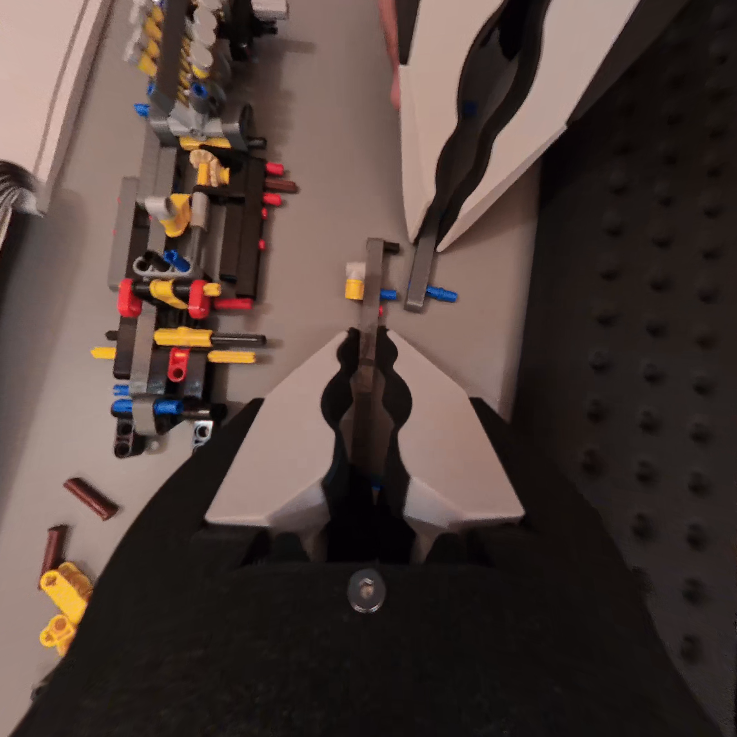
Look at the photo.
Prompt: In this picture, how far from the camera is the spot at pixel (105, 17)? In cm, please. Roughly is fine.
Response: around 17 cm

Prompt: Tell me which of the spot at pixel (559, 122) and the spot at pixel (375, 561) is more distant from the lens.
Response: the spot at pixel (375, 561)

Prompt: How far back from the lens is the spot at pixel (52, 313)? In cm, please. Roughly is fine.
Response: around 15 cm

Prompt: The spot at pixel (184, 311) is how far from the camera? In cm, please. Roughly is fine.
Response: around 14 cm

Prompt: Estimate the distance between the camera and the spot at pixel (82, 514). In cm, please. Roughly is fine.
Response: around 14 cm

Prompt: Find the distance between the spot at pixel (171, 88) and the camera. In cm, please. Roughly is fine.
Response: around 13 cm

